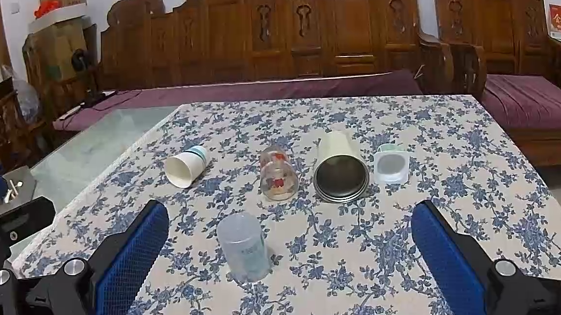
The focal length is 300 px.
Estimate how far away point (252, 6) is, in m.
1.581
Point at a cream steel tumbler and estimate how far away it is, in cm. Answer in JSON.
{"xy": [341, 170], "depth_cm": 49.4}
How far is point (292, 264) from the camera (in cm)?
37.9
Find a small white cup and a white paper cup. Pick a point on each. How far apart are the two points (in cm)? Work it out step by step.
Small white cup: pixel (390, 165), depth ≈ 50.2 cm
White paper cup: pixel (187, 166), depth ≈ 55.1 cm
Difference across the image ≈ 37.4 cm
Depth difference = 55.1 - 50.2 = 4.9 cm
Total distance = √(difference across the image² + depth difference²) = √(37.4² + 4.9²) = 37.7 cm
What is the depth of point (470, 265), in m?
0.068
